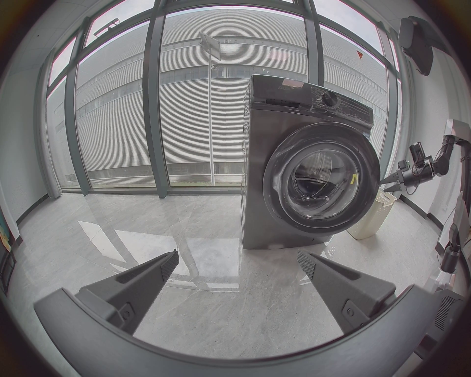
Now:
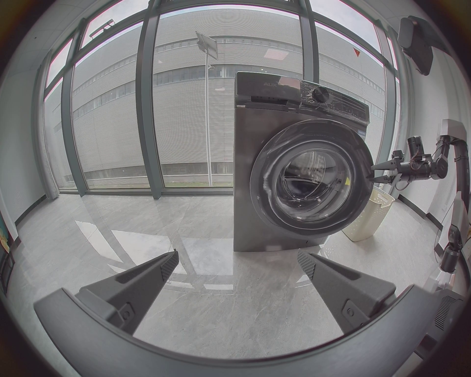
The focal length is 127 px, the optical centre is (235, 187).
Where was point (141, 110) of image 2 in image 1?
[147, 109]
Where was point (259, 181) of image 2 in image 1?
[270, 181]
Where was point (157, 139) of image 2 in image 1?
[162, 139]
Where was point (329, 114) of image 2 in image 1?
[337, 117]
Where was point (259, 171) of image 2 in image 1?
[270, 171]
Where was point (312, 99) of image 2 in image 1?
[322, 103]
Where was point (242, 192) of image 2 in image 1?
[255, 191]
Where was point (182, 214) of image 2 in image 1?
[189, 213]
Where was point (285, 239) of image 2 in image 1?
[292, 237]
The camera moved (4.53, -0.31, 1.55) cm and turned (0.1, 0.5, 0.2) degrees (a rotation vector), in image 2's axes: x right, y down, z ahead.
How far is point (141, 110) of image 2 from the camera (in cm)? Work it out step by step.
Same point in image 1: (147, 109)
Lens distortion: too large to triangulate
Depth ≈ 81.0 cm
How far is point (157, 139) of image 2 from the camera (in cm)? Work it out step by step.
Same point in image 1: (162, 139)
Lens distortion: too large to triangulate
Depth ≈ 107.2 cm
